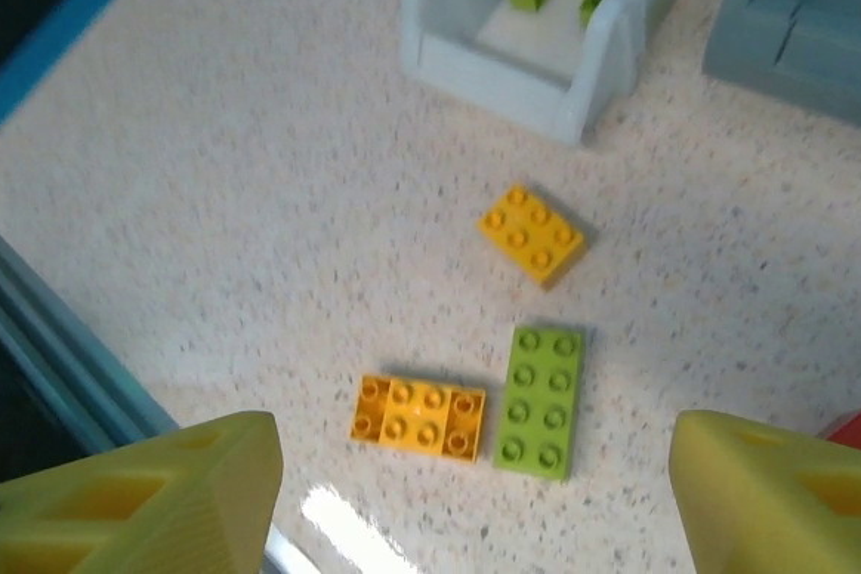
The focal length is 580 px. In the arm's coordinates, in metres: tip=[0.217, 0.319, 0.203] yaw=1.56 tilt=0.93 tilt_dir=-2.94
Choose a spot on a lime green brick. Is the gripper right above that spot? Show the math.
Lime green brick: pixel (540, 400)
Spot straight below the gripper: (592, 476)
Gap right in the picture ~ -0.017 m
Gap up in the picture ~ 0.031 m
Picture right, in the arm's axes = (cos(yaw), sin(yaw)) = (cos(1.56), sin(1.56)) = (0.011, 1.000)
Picture up, in the arm's axes = (-sin(yaw), cos(yaw)) = (-1.000, 0.011)
Move = gap right * picture right + gap up * picture up = -0.017 * (0.011, 1.000) + 0.031 * (-1.000, 0.011) = (-0.031, -0.017) m
Target = tip + move = (0.217, 0.319) + (-0.031, -0.017) = (0.186, 0.302) m
Length of the move = sqrt((-0.031)**2 + (-0.017)**2) = 0.035 m
Lined up (within 0.02 m)? 0.035 >= 0.02, so no
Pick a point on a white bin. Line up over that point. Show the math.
White bin: pixel (500, 71)
Spot straight below the gripper: (592, 476)
Gap right in the picture ~ -0.023 m
Gap up in the picture ~ 0.192 m
Picture right, in the arm's axes = (cos(yaw), sin(yaw)) = (cos(1.56), sin(1.56)) = (0.011, 1.000)
Picture up, in the arm's axes = (-sin(yaw), cos(yaw)) = (-1.000, 0.011)
Move = gap right * picture right + gap up * picture up = -0.023 * (0.011, 1.000) + 0.192 * (-1.000, 0.011) = (-0.192, -0.021) m
Target = tip + move = (0.217, 0.319) + (-0.192, -0.021) = (0.025, 0.298) m
Length of the move = sqrt((-0.192)**2 + (-0.021)**2) = 0.193 m
Lined up before moving (within 0.02 m)? 0.193 >= 0.02, so no
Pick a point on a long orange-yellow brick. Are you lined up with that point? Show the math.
Long orange-yellow brick: pixel (420, 414)
Spot straight below the gripper: (592, 476)
Gap right in the picture ~ -0.074 m
Gap up in the picture ~ 0.027 m
Picture right, in the arm's axes = (cos(yaw), sin(yaw)) = (cos(1.56), sin(1.56)) = (0.011, 1.000)
Picture up, in the arm's axes = (-sin(yaw), cos(yaw)) = (-1.000, 0.011)
Move = gap right * picture right + gap up * picture up = -0.074 * (0.011, 1.000) + 0.027 * (-1.000, 0.011) = (-0.028, -0.074) m
Target = tip + move = (0.217, 0.319) + (-0.028, -0.074) = (0.189, 0.245) m
Length of the move = sqrt((-0.028)**2 + (-0.074)**2) = 0.079 m
Lined up (within 0.02 m)? 0.079 >= 0.02, so no
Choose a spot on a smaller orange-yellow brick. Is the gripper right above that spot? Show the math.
Smaller orange-yellow brick: pixel (531, 233)
Spot straight below the gripper: (592, 476)
Gap right in the picture ~ -0.016 m
Gap up in the picture ~ 0.111 m
Picture right, in the arm's axes = (cos(yaw), sin(yaw)) = (cos(1.56), sin(1.56)) = (0.011, 1.000)
Picture up, in the arm's axes = (-sin(yaw), cos(yaw)) = (-1.000, 0.011)
Move = gap right * picture right + gap up * picture up = -0.016 * (0.011, 1.000) + 0.111 * (-1.000, 0.011) = (-0.111, -0.015) m
Target = tip + move = (0.217, 0.319) + (-0.111, -0.015) = (0.106, 0.304) m
Length of the move = sqrt((-0.111)**2 + (-0.015)**2) = 0.112 m
Lined up (within 0.02 m)? 0.112 >= 0.02, so no
